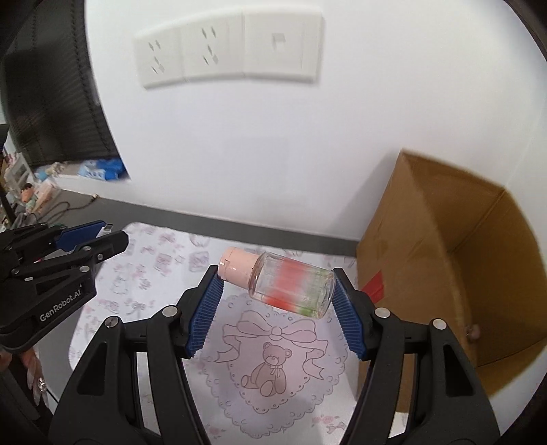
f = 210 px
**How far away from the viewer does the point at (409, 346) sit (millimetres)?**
about 60 millimeters

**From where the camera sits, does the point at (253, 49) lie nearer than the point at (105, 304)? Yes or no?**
yes

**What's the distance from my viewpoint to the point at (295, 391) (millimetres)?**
about 225 millimeters

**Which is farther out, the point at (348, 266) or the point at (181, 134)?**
the point at (348, 266)

